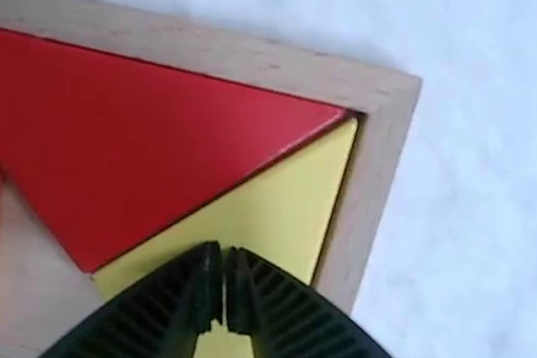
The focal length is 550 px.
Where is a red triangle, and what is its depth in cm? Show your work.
Pixel: (115, 146)
Edges: (71, 257), (117, 56)
Size in pixels = √((117 - 71)² + (257 - 56)²) = 206 px
Physical size ≈ 4.4 cm
Distance = focal length × physical size / size in pixels = 550 × 4.4 / 206 = 11.7 cm
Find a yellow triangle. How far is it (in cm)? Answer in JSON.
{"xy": [276, 215], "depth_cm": 11.8}
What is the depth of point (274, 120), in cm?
11.2
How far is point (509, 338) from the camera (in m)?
0.136
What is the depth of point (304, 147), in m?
0.115
